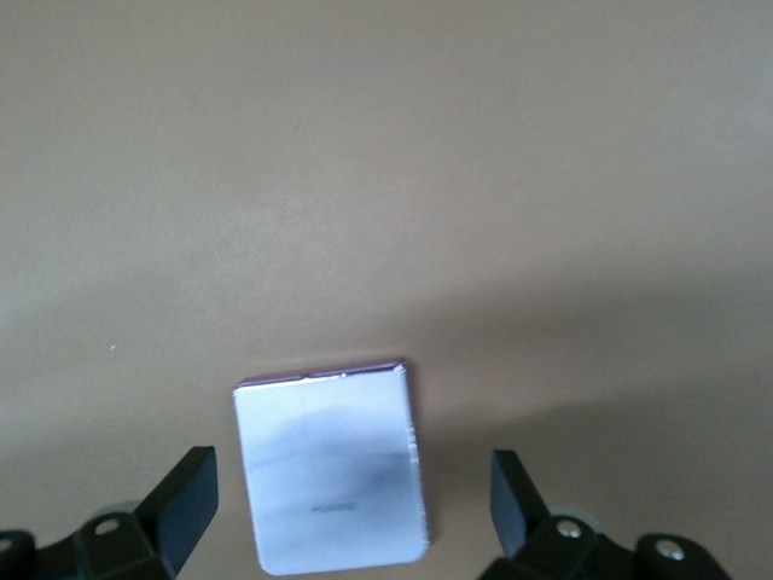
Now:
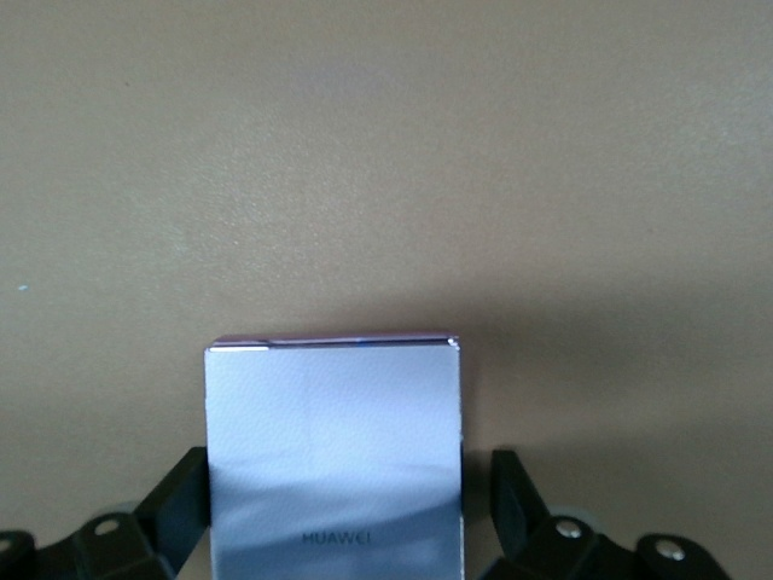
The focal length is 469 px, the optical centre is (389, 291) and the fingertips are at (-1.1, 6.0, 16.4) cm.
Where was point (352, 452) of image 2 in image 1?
[338, 449]
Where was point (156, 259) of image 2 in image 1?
[201, 320]
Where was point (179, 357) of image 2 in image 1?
[221, 389]
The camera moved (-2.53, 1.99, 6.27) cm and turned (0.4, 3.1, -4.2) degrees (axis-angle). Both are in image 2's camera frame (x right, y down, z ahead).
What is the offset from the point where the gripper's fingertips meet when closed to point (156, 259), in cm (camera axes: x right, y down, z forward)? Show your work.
Match in image 1: (201, 320)
Lens distortion: small
Corrected for the turn = (201, 320) rotated by (-0.4, -3.1, 4.2) degrees = (169, 309)
Shift in y = 309 - 259 = 50 px
Pixels from centre = 309 - 291 = 18 px
Depth = (focal length × move down - pixels from centre × move ahead) / shift = (469 × 1.99 - 18 × 6.27) / 50 = (933.31 - 112.86) / 50 = 820.45 / 50 = 16.4 cm
Right of the camera = (x - centre x) × depth / focal length = (156 - 389) × 16.4 / 469 = -8.1 cm
Down from the camera = (y - centre y) × depth / focal length = (259 - 291) × 16.4 / 469 = -1.1 cm
Offset = (right, down, depth) - fingertips = (-8.1, -1.1, 16.4) - (-1.1, 6.0, 16.4) = (-7.0, -7.1, 0.0) cm
Between the fingers? no
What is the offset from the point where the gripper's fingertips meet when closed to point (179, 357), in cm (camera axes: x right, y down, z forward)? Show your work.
Match in image 1: (221, 389)
Lens distortion: small
Corrected for the turn = (221, 389) rotated by (-0.4, -3.1, 4.2) degrees = (184, 381)
Shift in y = 381 - 357 = 24 px
Pixels from centre = 381 - 291 = 90 px
Depth = (focal length × move down - pixels from centre × move ahead) / shift = (469 × 1.99 - 90 × 6.27) / 24 = (933.31 - 564.3) / 24 = 369.01 / 24 = 15.4 cm
Right of the camera = (x - centre x) × depth / focal length = (179 - 389) × 15.4 / 469 = -6.9 cm
Down from the camera = (y - centre y) × depth / focal length = (357 - 291) × 15.4 / 469 = 2.2 cm
Offset = (right, down, depth) - fingertips = (-6.9, 2.2, 15.4) - (-1.1, 6.0, 16.4) = (-5.8, -3.8, -1.0) cm
Between the fingers? no
